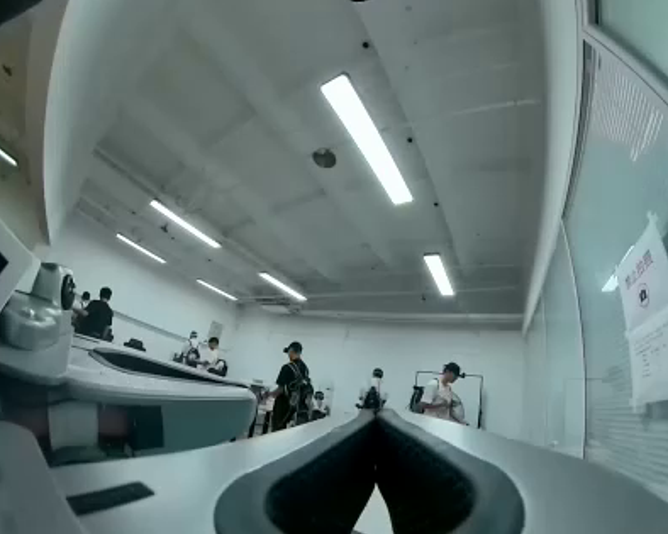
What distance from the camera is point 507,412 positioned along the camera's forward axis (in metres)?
3.15

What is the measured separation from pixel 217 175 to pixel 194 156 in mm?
449

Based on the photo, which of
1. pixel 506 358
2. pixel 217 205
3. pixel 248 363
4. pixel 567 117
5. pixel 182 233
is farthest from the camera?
pixel 248 363

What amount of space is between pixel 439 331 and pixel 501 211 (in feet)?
8.78

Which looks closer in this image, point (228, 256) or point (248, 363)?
point (228, 256)

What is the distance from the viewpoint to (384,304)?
5403 mm

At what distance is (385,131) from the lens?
253.0 cm

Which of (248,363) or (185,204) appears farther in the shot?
(248,363)

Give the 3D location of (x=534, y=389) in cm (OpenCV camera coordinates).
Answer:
(224.6, 138.7, 216.2)

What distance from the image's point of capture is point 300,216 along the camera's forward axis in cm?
434.9

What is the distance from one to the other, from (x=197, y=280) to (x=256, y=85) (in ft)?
16.55

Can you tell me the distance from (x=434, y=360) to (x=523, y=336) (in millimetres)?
1679

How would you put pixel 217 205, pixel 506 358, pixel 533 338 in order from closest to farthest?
pixel 533 338, pixel 506 358, pixel 217 205

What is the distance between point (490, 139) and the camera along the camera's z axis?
7.000ft

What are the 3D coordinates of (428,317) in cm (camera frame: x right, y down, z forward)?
(173.9, 94.7, 447.4)

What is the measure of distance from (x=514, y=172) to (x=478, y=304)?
2810 millimetres

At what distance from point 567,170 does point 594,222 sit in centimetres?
44.0

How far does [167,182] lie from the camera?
4.16 meters

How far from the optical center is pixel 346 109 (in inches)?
64.80

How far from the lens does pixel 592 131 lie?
2.233ft

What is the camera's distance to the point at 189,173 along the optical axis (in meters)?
3.86

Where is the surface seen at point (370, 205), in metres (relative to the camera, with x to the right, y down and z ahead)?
(0.514, -0.893, 3.655)

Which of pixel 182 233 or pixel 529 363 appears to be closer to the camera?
pixel 529 363
